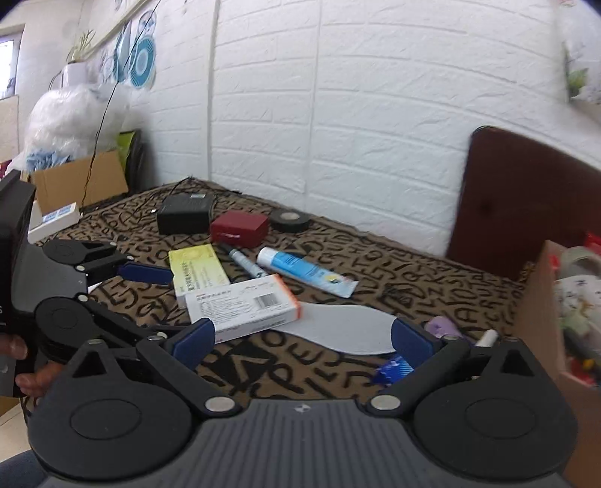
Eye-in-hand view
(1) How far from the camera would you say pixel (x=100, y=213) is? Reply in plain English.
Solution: Its depth is about 48.6 cm.
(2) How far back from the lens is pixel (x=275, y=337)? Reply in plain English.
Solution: It's roughly 25.6 cm from the lens.
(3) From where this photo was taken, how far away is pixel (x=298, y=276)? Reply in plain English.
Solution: Roughly 32.6 cm.
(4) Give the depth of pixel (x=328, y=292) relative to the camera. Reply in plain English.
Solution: That's 31.8 cm.
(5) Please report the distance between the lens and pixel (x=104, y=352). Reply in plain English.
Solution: I'd say 6.5 cm.
